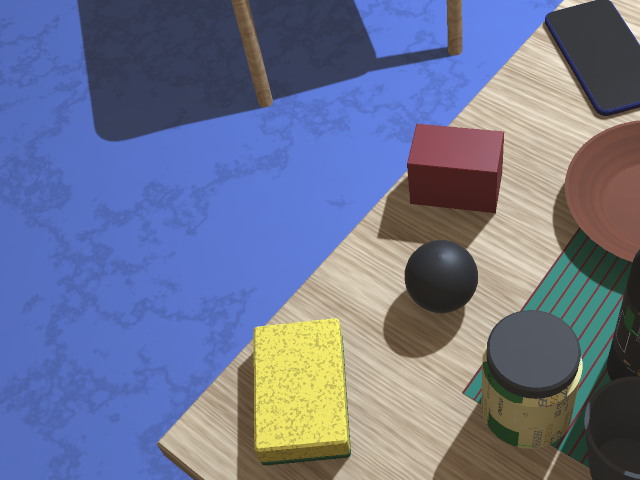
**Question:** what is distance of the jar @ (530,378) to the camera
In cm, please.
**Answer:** 62.5 cm from the camera.

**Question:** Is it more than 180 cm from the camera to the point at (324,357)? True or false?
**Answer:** false

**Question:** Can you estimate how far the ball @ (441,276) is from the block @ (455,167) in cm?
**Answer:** That's roughly 10.9 cm.

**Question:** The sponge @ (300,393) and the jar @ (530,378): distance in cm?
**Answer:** 18.4 cm or so.

